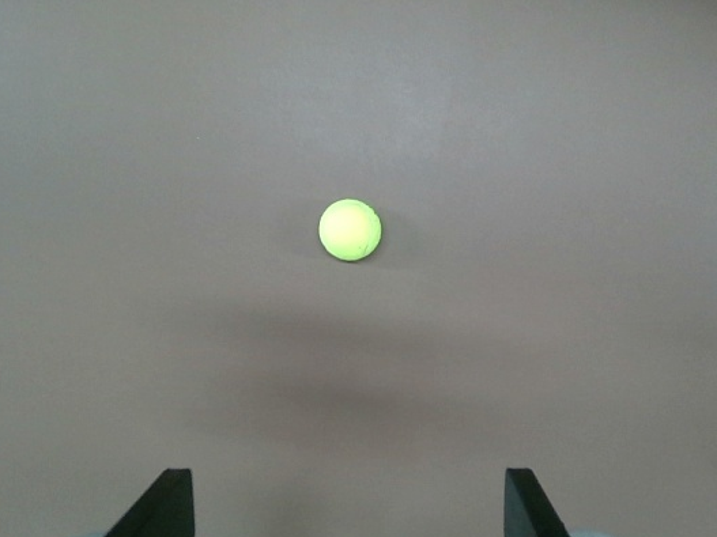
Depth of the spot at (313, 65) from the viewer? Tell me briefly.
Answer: The camera is 57.5 centimetres from the spot at (313, 65).
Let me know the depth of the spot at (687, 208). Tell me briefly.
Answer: Roughly 56.8 centimetres from the viewpoint.
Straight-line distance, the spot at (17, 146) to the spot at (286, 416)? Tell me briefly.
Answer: 43.3 centimetres
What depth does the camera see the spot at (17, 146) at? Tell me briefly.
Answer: About 60.8 centimetres.
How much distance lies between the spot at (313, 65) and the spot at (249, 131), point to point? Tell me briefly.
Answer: ~9.9 centimetres
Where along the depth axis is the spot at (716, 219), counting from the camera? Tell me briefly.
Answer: Somewhere near 56.8 centimetres.
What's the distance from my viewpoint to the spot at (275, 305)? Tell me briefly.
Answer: Maybe 61.4 centimetres.
